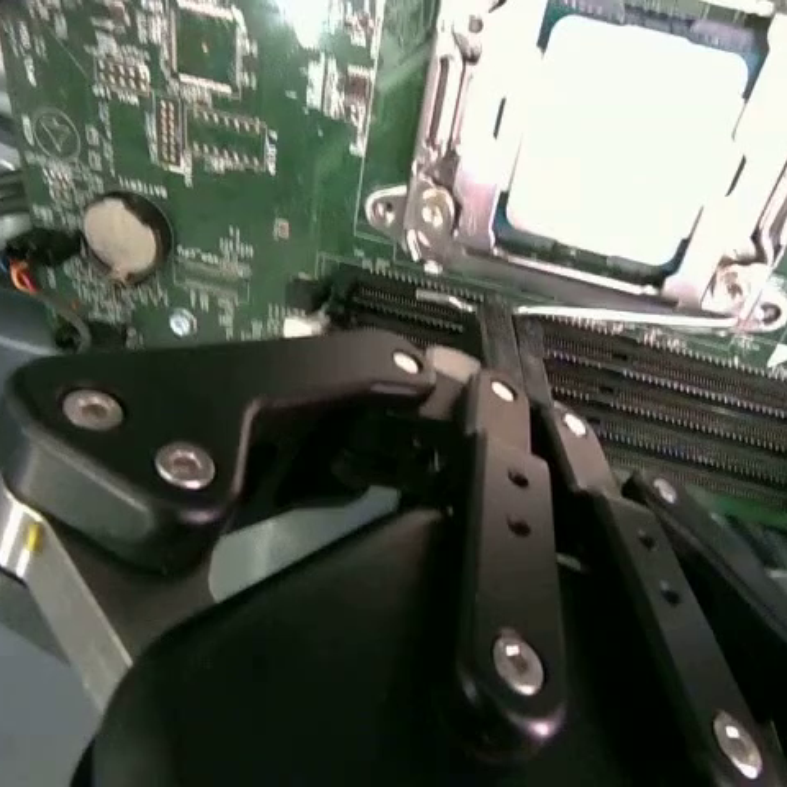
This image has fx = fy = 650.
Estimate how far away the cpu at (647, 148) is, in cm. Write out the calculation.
Real span ≈ 4.3 cm
Edge pixels: (525, 119), (727, 168)
Span in the image = √((727 - 525)² + (168 - 119)²) = 208 px
Distance from the camera = focal length × real span / span in the image = 650 × 4.3 / 208 = 13.4 cm
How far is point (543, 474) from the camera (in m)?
0.096
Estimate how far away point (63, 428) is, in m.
0.069
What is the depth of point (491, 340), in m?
0.142
